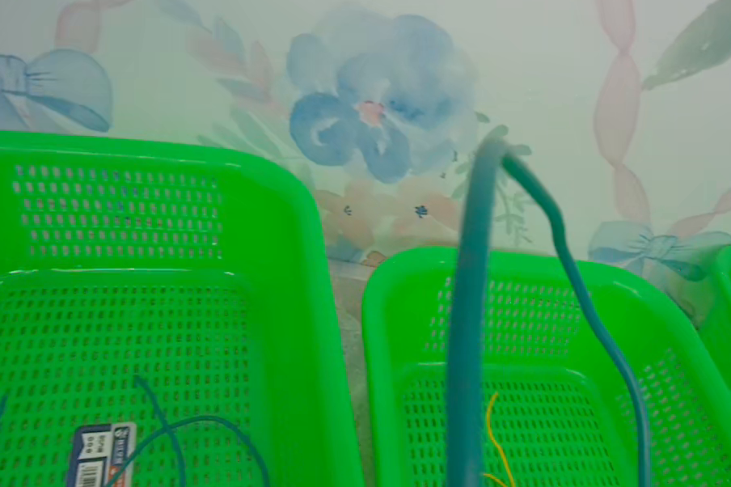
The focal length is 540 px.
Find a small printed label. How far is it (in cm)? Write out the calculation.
Location: (102, 445)
Edges: (69, 466), (132, 471)
Span in the image = √((132 − 69)² + (471 − 466)²) = 63 px
Actual span ≈ 3.8 cm
Depth = focal length × actual span ÷ span in the image = 540 × 3.8 ÷ 63 = 32.6 cm
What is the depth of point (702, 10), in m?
0.388
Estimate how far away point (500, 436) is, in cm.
42.5
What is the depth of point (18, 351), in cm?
36.6
